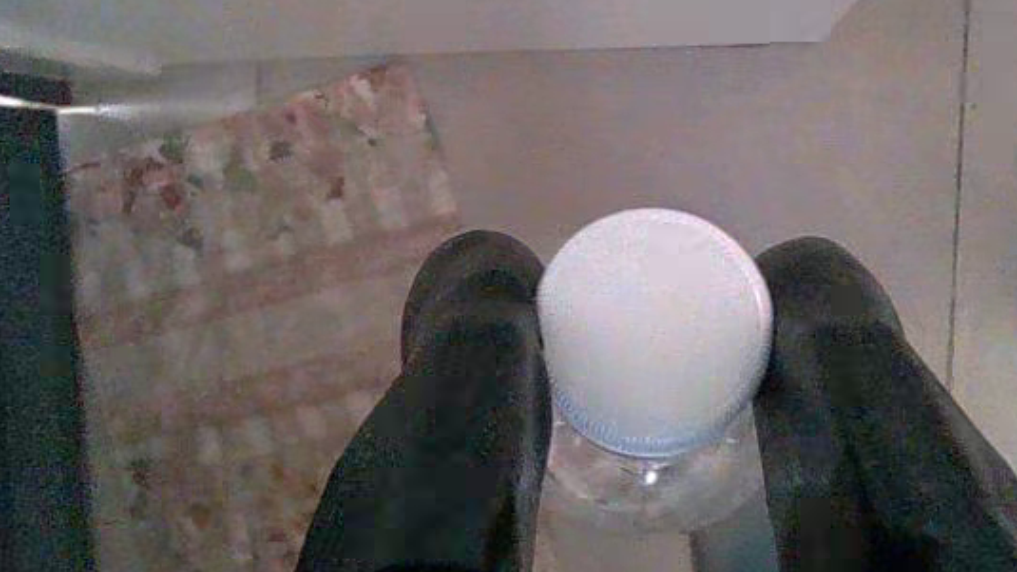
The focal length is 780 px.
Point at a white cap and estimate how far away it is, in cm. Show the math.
Location: (652, 301)
Edges: (654, 209), (654, 457)
Apparent size = 457 − 209 = 248 px
Actual size ≈ 2.7 cm
Distance from the camera = focal length × actual size ÷ apparent size = 780 × 2.7 ÷ 248 = 8.5 cm
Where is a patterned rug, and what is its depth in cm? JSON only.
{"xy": [251, 246], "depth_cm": 68.1}
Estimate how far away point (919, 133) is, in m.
0.59
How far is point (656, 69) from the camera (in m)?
0.61
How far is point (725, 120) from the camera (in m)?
0.61
